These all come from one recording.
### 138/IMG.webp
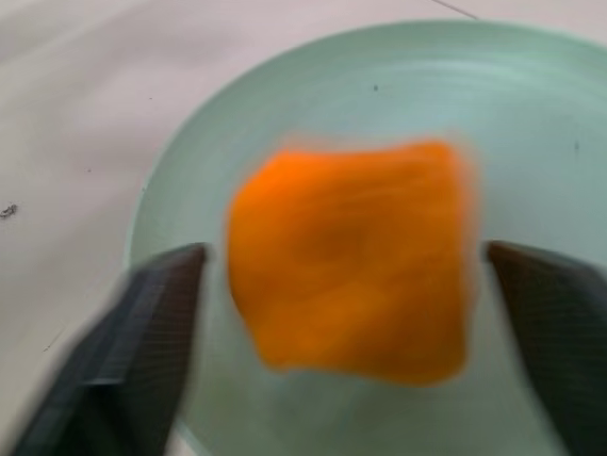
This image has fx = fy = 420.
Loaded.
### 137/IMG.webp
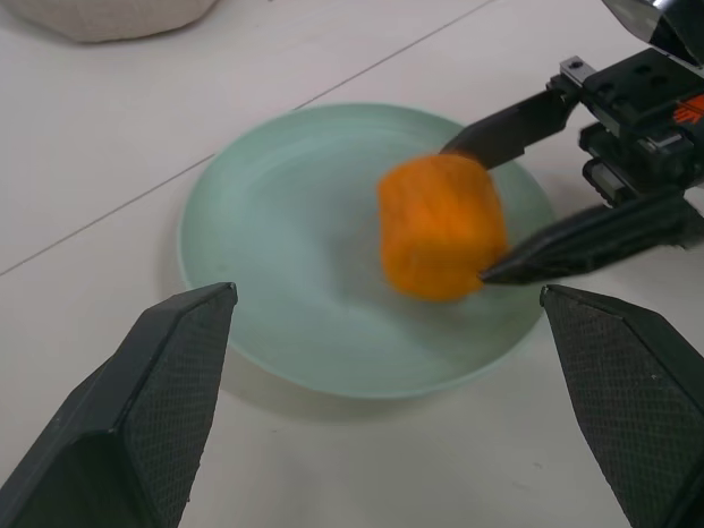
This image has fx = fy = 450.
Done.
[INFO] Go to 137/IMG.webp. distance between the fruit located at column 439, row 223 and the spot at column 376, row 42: 26 centimeters.
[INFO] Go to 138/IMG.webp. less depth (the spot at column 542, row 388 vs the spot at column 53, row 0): The spot at column 542, row 388.
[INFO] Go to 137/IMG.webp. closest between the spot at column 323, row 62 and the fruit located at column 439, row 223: The fruit located at column 439, row 223.
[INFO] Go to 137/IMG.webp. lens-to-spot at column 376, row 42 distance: 37 centimeters.
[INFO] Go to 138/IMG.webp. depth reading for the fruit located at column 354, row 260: 9 centimeters.
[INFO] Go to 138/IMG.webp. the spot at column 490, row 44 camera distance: 19 centimeters.
